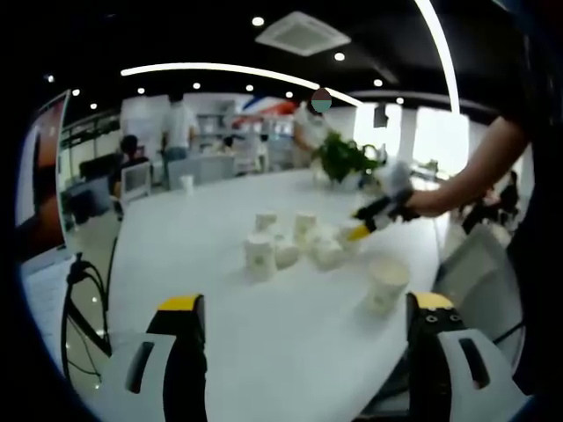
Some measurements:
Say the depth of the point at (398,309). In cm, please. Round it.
28 cm.
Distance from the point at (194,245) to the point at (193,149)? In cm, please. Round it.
468 cm.
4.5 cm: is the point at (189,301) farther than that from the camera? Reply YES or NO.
YES.
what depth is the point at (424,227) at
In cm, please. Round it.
61 cm.
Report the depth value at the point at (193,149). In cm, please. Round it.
400 cm.
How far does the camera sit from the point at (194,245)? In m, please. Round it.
0.44 m.
